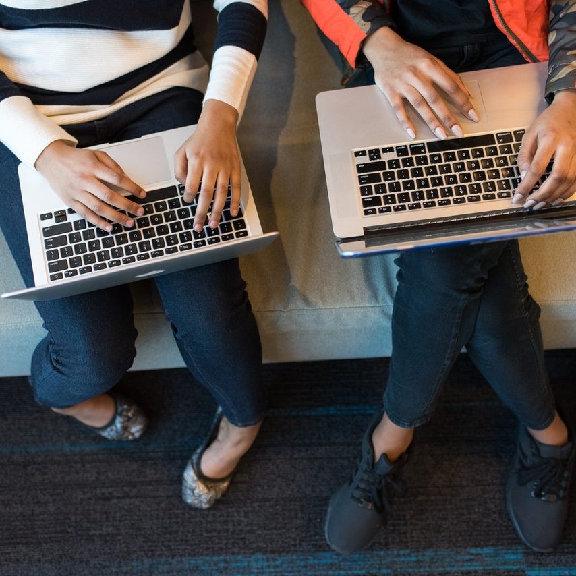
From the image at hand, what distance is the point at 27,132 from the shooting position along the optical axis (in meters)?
0.90

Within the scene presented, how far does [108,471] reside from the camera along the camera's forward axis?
133 centimetres

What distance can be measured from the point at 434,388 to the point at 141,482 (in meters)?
0.74

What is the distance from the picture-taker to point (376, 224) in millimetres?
877

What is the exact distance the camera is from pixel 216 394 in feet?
3.59

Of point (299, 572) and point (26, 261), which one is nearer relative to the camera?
point (26, 261)

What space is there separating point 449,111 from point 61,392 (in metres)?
0.88

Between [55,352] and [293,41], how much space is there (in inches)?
34.2

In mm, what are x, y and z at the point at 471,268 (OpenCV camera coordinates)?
(308, -32, 920)

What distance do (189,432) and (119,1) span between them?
3.13 ft

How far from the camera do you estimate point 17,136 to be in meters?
0.90

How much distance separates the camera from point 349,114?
3.10ft

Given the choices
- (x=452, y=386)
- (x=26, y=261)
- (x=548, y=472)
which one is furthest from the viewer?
(x=452, y=386)

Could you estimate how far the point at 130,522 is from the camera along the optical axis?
128cm

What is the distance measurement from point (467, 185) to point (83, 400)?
2.76ft

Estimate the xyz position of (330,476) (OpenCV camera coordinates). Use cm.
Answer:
(10, 45, 130)

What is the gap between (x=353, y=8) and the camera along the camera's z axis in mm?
987

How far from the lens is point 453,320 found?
0.95 m

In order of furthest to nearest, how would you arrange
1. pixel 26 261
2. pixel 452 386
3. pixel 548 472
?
pixel 452 386 → pixel 548 472 → pixel 26 261

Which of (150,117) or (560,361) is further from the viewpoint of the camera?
(560,361)

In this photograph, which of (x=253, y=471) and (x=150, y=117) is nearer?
(x=150, y=117)

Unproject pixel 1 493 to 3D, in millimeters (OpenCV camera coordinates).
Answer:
(-693, 496, 1321)

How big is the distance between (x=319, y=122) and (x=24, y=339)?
28.4 inches
